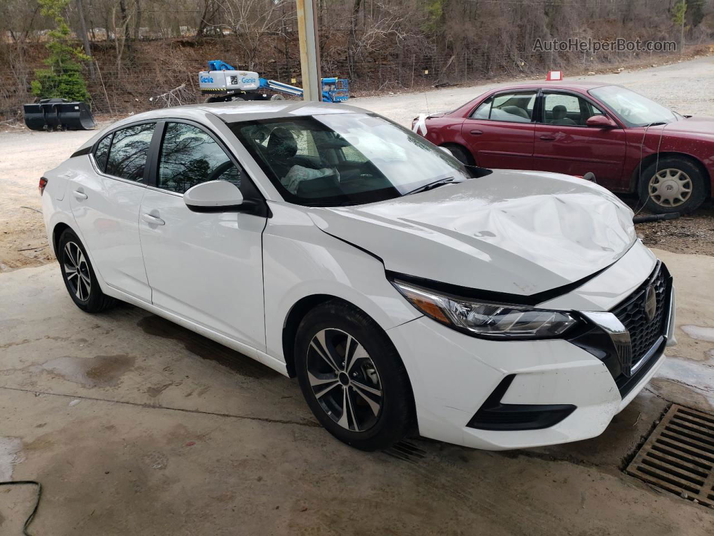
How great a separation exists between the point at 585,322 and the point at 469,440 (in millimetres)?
644

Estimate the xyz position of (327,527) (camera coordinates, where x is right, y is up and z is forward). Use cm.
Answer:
(-12, -104, 237)

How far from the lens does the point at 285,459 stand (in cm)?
281

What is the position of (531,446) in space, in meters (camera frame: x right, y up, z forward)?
(0.67, -0.69, 2.29)

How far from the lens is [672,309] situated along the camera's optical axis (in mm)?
2938

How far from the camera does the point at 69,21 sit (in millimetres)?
32156

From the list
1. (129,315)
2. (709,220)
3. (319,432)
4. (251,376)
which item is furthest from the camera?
(709,220)

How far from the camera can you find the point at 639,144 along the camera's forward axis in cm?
670

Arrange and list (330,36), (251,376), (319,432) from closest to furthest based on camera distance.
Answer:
(319,432)
(251,376)
(330,36)

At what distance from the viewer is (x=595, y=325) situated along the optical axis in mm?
2268

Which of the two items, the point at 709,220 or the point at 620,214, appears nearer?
the point at 620,214

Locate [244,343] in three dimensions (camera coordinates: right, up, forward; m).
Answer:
(-0.61, -0.41, 3.20)

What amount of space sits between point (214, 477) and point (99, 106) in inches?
1211

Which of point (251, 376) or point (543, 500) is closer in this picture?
point (543, 500)

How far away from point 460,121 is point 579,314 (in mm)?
6224

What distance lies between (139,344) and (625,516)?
318 centimetres

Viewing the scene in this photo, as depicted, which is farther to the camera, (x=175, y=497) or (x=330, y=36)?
(x=330, y=36)

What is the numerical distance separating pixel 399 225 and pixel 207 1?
38208mm

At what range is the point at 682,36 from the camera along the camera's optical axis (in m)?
50.9

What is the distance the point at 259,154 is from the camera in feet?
10.3

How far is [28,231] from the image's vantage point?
7449mm

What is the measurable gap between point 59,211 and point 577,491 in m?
3.98

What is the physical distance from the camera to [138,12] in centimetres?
3425
